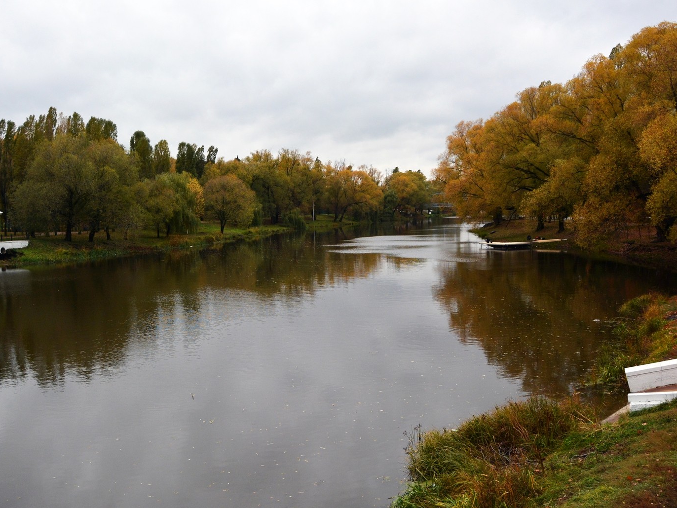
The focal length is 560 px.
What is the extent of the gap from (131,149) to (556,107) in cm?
5305

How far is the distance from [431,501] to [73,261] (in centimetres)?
4202

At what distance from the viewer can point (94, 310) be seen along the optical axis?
22644 millimetres

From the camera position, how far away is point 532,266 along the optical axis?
32468 millimetres

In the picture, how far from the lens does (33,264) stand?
4107 centimetres

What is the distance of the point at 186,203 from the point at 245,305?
38685 millimetres

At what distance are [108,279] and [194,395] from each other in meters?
22.8

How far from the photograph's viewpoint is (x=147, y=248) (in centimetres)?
5245

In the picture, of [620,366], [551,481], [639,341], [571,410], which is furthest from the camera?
[639,341]

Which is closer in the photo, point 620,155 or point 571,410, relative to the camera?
point 571,410

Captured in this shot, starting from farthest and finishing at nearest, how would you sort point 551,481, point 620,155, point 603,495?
point 620,155 → point 551,481 → point 603,495

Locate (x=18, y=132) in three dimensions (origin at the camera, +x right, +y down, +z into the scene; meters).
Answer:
(-31.70, -12.03, 56.58)

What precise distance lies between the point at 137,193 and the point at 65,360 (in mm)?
39310

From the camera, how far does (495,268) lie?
3268cm

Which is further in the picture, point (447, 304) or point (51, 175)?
point (51, 175)

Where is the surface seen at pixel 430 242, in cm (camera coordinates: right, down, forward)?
(934, -115, 5686)

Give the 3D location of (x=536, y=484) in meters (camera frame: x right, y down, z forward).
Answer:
(2.36, 2.74, 6.67)

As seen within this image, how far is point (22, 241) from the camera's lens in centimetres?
4410

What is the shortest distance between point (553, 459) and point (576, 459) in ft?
1.13

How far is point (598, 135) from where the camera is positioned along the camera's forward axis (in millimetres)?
35198

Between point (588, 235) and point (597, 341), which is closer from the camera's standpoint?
point (597, 341)

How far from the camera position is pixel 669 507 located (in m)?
5.14

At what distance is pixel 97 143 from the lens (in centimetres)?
5411
